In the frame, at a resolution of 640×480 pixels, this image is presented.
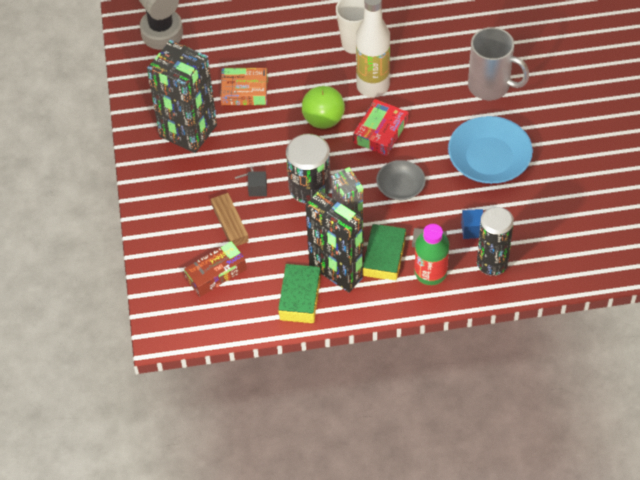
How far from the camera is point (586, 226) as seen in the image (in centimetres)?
267.7

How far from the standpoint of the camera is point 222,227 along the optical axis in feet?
8.825

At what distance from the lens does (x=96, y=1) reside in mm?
3861

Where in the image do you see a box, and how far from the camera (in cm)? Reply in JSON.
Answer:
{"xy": [380, 127], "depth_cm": 277.2}

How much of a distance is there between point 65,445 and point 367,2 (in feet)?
3.763

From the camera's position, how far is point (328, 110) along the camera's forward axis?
275.7 centimetres

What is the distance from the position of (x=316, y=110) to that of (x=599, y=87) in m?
0.525

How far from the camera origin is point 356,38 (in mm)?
2747

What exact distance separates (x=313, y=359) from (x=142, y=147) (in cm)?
70.9

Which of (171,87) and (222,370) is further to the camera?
(222,370)

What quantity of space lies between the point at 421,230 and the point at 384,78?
0.318 metres

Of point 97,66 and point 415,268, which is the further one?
point 97,66

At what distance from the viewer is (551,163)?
2753mm

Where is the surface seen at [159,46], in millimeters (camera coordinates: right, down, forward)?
(-299, -361, 2912)

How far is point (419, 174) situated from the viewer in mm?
2732

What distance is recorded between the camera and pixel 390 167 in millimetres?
2742

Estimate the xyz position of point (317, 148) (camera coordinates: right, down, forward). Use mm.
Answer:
(-4, -155, 2648)
